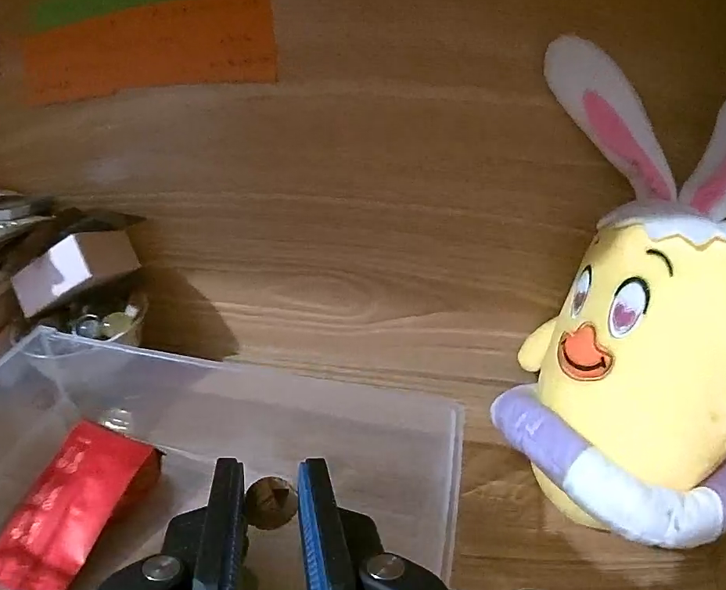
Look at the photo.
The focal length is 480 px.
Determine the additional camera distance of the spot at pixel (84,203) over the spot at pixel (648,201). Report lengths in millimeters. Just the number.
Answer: 95
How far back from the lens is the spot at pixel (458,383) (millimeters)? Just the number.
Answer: 370
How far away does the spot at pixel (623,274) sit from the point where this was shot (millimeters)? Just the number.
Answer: 216
